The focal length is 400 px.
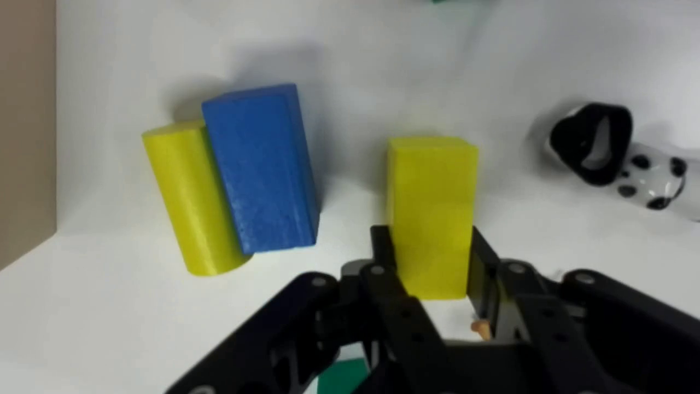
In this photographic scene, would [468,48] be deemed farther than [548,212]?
No

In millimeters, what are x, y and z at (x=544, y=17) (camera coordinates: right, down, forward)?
(73, -69, 151)

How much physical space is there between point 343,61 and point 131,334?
0.18m

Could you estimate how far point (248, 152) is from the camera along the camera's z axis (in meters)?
0.14

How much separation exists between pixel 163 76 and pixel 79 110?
0.04 meters

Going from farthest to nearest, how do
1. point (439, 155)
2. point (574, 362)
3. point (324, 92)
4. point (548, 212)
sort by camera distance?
point (548, 212) > point (324, 92) > point (439, 155) > point (574, 362)

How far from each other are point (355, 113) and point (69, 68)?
0.12 metres

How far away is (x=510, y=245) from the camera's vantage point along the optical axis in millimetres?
190

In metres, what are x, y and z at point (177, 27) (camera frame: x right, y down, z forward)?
(-0.067, -0.066, 0.153)

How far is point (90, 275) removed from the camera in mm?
197

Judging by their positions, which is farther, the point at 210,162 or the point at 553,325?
the point at 210,162

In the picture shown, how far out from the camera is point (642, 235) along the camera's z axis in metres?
0.19

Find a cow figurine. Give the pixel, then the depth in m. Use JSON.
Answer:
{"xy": [616, 154], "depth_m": 0.160}

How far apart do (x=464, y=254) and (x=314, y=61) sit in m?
0.09

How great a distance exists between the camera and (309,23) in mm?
153

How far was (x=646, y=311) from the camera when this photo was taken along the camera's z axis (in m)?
0.10

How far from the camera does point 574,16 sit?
15.1 centimetres

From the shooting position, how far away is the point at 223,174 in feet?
0.47
